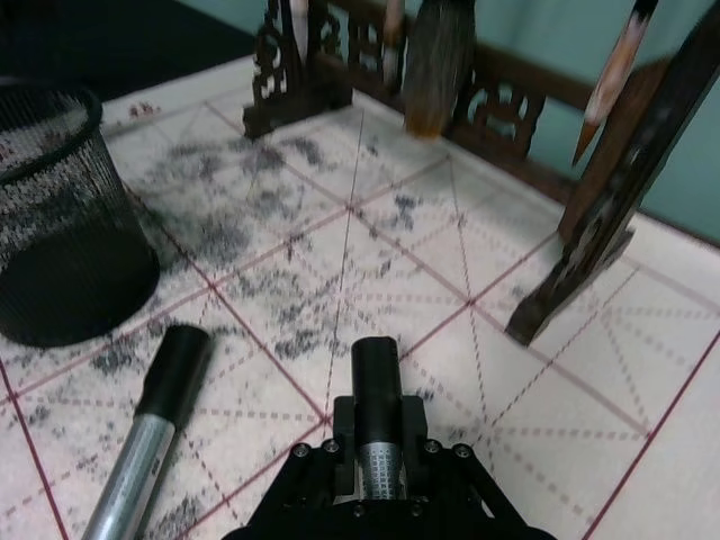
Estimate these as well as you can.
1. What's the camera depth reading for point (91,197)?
184 mm
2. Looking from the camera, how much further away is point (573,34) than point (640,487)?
109 mm
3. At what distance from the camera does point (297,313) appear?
230 mm
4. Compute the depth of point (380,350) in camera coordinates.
172 mm
